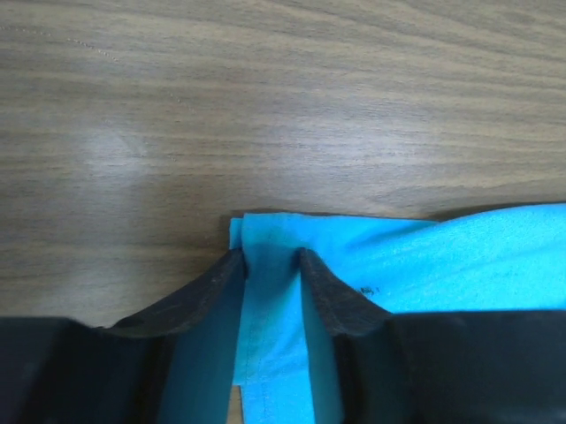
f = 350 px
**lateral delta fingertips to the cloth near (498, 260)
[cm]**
right 12.4 cm

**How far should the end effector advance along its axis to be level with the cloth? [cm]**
1.9 cm

